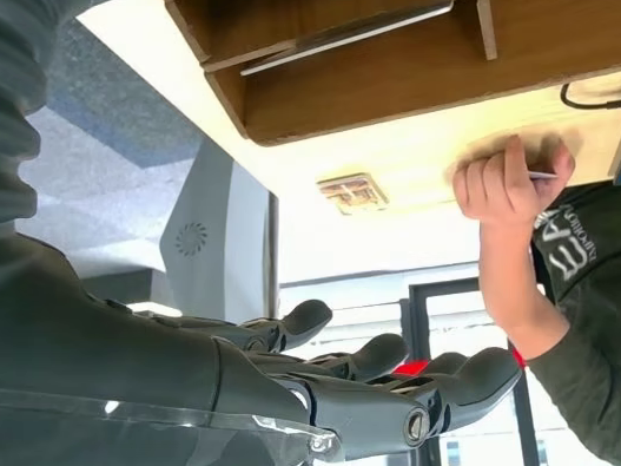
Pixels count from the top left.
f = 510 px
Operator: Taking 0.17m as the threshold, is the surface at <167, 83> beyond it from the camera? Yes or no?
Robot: Yes.
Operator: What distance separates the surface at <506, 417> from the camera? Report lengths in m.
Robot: The camera is 3.085m from the surface at <506, 417>.
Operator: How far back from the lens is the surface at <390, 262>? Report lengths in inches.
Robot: Around 130.5in.
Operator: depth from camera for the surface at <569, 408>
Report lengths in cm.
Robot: The camera is 75.5cm from the surface at <569, 408>.
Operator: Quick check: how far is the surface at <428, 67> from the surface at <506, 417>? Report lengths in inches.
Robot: 133.0in
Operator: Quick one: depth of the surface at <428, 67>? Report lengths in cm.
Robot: The depth is 18.0cm.
